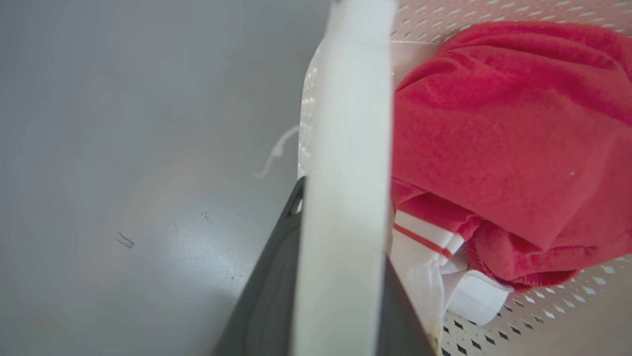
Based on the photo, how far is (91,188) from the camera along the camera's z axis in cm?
16.0

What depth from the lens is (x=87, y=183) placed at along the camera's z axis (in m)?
0.158

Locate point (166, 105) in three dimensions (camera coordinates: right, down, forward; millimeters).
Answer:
(-101, -43, 162)

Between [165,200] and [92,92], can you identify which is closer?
[92,92]

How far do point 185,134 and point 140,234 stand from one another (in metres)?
0.084

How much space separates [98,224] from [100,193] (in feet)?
0.078

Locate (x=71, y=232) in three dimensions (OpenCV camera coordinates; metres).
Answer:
(-0.171, 0.044, 0.162)

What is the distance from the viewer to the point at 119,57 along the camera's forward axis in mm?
147

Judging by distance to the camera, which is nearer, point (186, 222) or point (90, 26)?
point (90, 26)

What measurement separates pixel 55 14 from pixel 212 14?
0.090 meters

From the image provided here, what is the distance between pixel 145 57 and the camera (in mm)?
151

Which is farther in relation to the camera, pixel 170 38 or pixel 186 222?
pixel 186 222

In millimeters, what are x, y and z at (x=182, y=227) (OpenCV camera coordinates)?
(-103, 44, 186)

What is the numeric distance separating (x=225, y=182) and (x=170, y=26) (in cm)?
11.0

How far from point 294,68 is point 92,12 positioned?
0.127m

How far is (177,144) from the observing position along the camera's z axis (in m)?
0.170

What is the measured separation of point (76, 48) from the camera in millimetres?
139

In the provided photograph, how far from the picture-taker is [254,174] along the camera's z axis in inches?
7.48

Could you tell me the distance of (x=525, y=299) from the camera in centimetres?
16.8

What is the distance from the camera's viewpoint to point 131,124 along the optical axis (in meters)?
0.158

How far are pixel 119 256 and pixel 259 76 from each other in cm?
17.0
